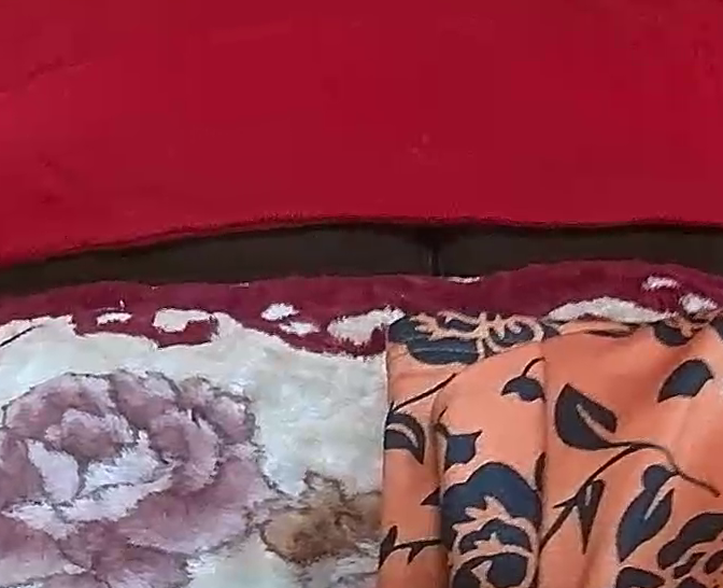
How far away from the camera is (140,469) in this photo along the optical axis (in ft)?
0.91

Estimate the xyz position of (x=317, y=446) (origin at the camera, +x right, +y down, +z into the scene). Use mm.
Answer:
(-20, 68, 292)

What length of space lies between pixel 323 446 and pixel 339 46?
0.951 feet

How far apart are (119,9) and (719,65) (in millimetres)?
440

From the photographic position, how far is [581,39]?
42.8 centimetres

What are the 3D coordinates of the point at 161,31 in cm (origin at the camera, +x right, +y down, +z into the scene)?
(-14.3, -20.7, 46.0)

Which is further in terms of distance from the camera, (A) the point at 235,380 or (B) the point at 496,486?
(A) the point at 235,380

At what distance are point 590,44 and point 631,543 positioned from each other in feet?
1.23

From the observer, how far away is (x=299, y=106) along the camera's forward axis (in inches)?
17.57

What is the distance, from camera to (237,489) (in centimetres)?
27.0

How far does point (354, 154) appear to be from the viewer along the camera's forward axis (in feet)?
1.45

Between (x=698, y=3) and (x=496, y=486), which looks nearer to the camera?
(x=496, y=486)

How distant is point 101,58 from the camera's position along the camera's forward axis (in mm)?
463

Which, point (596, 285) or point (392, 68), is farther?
point (392, 68)

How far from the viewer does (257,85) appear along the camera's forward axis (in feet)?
1.48

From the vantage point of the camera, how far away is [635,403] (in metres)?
0.20

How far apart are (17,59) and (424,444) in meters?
0.47
